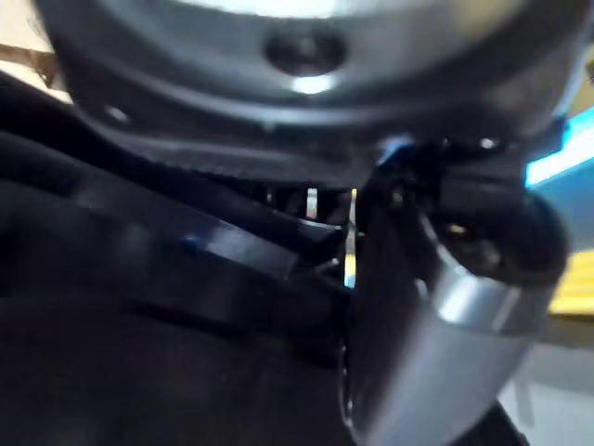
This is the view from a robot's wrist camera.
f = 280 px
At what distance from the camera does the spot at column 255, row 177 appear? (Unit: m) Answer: Roughly 0.069 metres from the viewpoint.
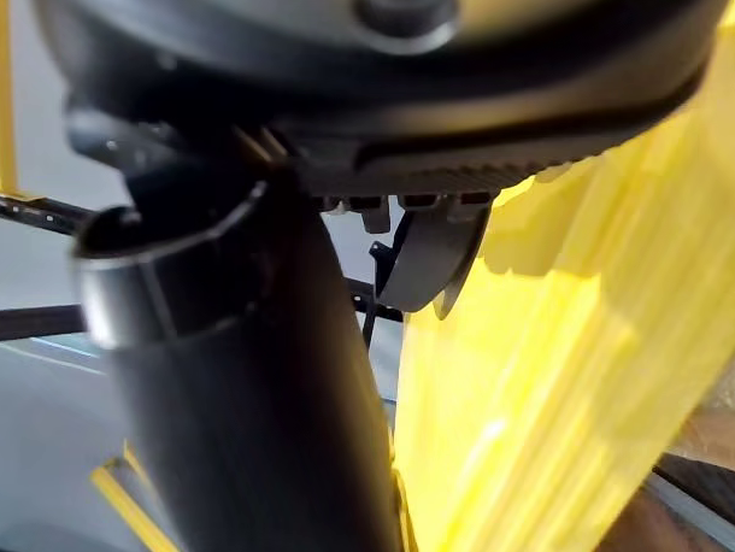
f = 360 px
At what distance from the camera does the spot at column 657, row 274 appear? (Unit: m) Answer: Roughly 0.095 metres from the viewpoint.
